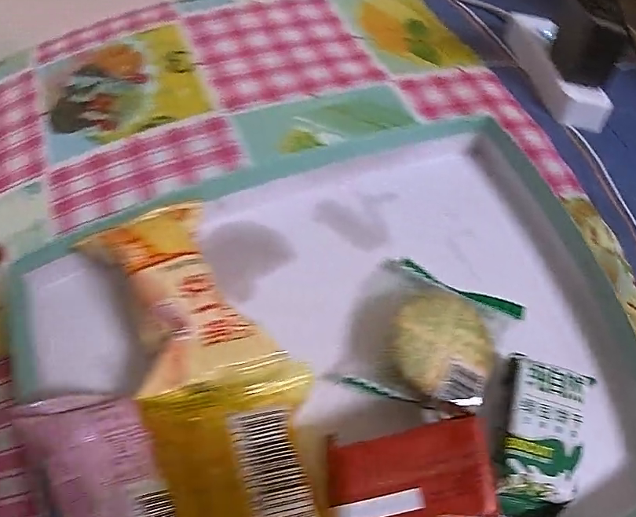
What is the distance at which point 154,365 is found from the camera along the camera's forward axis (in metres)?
0.186

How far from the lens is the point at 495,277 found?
25.5 cm

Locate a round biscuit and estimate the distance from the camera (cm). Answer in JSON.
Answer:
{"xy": [440, 335], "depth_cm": 21.2}

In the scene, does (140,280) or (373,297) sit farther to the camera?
(373,297)

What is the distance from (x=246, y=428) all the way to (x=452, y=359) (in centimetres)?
9.8

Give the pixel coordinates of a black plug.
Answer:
(571, 68)

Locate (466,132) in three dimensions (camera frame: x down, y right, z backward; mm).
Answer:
(-82, 95, -291)

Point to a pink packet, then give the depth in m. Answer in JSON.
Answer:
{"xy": [107, 493], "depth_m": 0.152}

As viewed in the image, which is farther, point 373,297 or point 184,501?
point 373,297

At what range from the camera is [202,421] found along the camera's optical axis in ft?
0.572

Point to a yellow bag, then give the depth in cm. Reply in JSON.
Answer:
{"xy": [224, 415], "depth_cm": 17.1}

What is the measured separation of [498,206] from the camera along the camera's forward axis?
283 mm

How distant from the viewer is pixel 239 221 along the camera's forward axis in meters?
0.265

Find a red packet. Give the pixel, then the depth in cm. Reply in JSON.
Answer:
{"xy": [413, 477], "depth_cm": 16.8}

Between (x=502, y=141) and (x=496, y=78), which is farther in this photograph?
(x=496, y=78)

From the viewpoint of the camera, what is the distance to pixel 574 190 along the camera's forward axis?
0.300 m

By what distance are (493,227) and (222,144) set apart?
171 mm

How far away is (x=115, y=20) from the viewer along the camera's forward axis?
36.6 centimetres

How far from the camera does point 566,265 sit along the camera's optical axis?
0.256 m

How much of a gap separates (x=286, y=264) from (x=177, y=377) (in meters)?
0.089

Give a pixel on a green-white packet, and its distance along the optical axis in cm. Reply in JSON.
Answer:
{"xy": [541, 447], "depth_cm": 18.4}

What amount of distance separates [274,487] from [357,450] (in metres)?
0.038

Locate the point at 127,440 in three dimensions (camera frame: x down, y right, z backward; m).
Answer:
(0.070, -0.074, -0.168)
